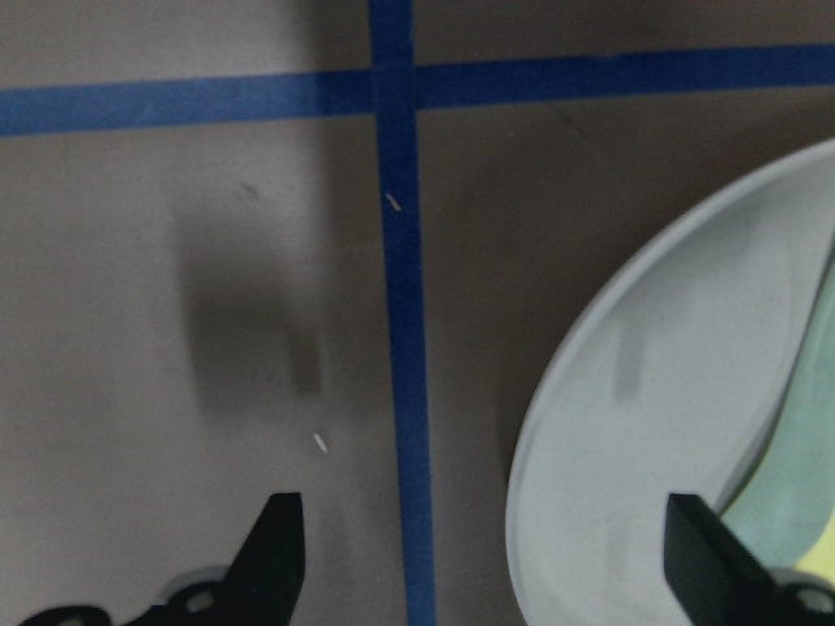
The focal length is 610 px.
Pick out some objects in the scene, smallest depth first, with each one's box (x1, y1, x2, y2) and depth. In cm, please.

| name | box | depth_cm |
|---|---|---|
| white plate | [506, 142, 835, 626] | 19.6 |
| light green utensil | [723, 267, 835, 584] | 20.8 |

